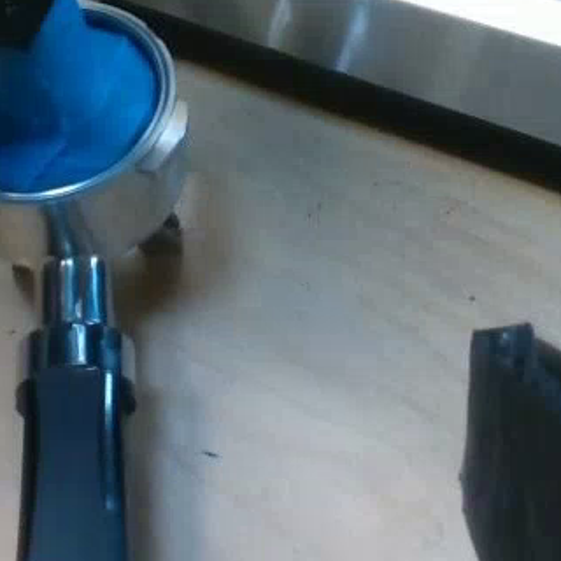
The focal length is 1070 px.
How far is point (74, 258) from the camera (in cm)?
23.8
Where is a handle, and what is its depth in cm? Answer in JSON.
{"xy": [76, 407], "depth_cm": 22.1}
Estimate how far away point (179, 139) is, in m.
0.228
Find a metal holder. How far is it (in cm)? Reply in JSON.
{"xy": [63, 232], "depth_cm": 23.1}
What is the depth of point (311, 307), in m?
0.269
